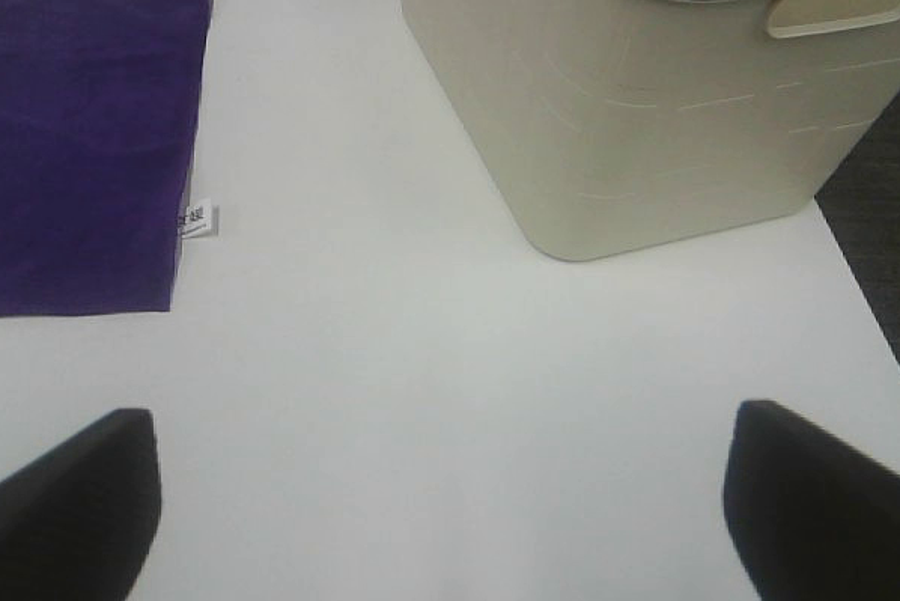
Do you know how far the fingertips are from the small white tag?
37 cm
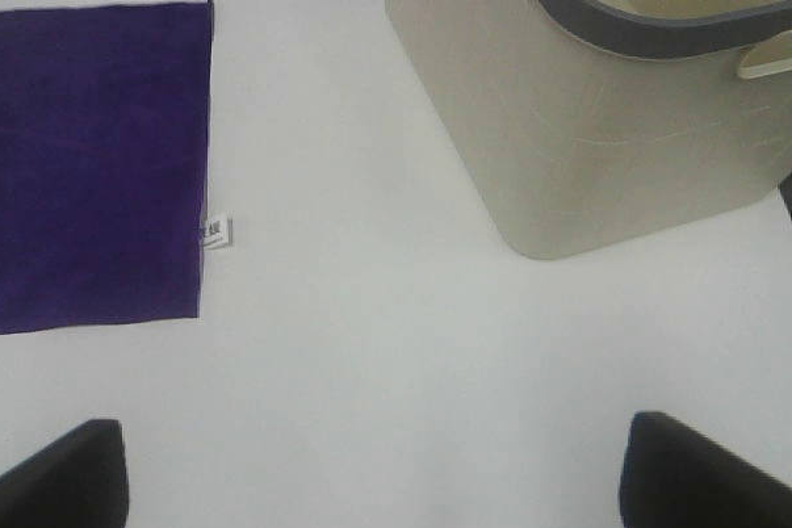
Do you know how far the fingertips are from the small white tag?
36 cm
